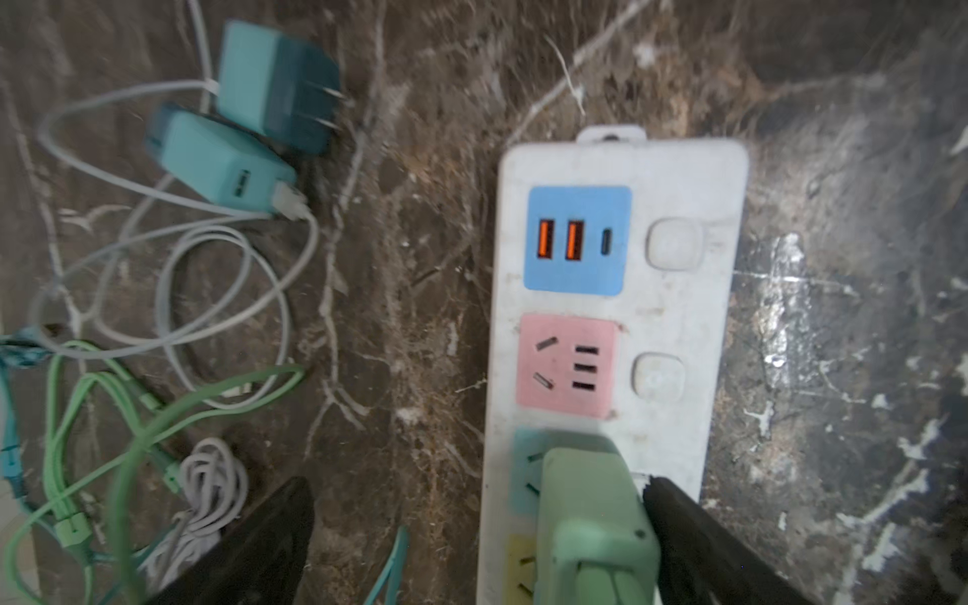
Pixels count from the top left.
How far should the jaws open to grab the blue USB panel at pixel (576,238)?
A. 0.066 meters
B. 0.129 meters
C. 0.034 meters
C
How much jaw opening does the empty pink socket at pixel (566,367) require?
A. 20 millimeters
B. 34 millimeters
B
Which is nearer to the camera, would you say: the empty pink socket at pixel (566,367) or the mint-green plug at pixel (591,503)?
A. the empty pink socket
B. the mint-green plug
B
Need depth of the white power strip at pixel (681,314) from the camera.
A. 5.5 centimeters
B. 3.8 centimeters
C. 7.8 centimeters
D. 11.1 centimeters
D
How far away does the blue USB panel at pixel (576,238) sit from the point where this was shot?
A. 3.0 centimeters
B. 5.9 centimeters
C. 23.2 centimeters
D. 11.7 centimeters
D
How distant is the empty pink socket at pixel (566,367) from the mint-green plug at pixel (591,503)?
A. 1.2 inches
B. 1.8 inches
B
